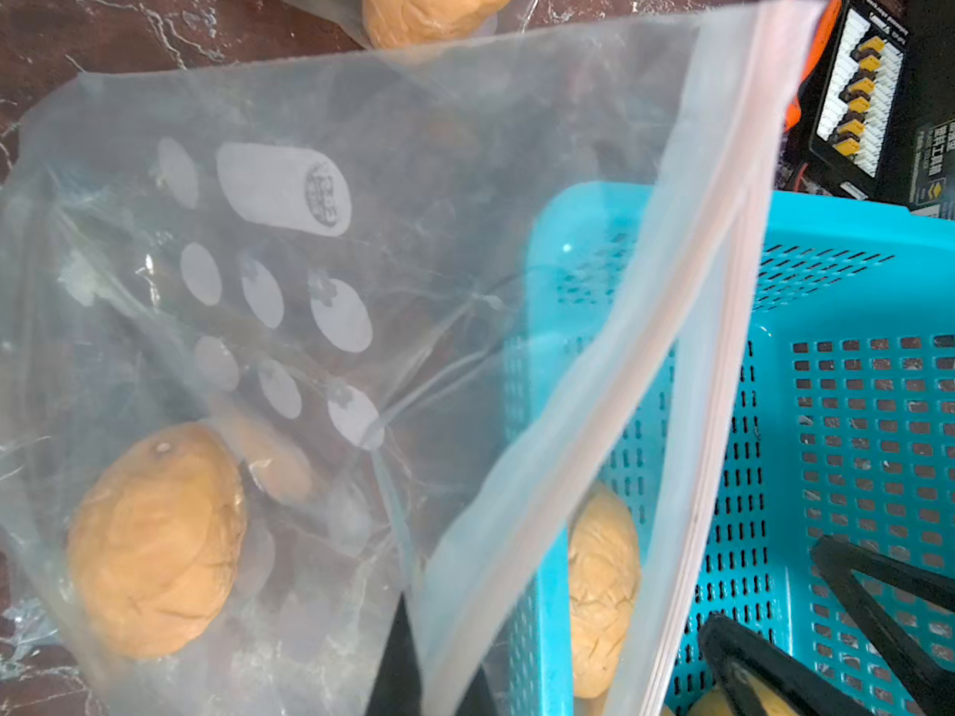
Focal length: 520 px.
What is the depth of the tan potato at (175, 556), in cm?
18.4
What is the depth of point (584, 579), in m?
0.23
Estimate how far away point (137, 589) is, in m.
0.18
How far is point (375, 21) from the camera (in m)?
0.26
